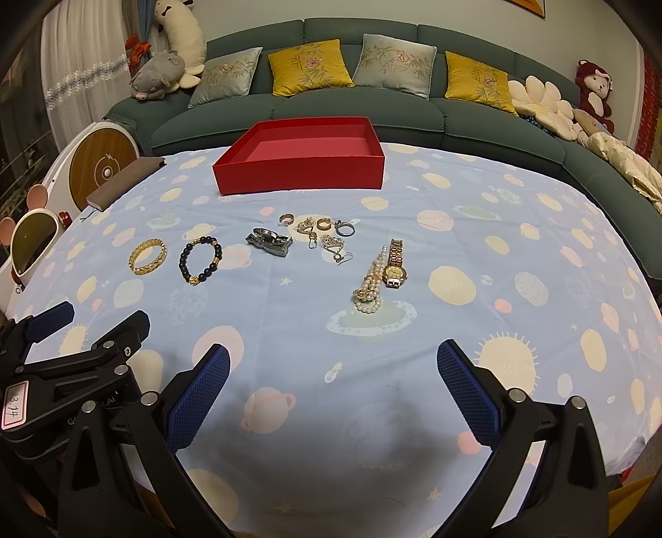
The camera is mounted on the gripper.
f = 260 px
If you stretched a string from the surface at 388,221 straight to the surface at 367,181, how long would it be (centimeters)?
7.7
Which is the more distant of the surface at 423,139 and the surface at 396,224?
surface at 423,139
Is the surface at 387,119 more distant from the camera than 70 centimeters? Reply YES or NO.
YES
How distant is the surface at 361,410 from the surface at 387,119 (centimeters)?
98.6
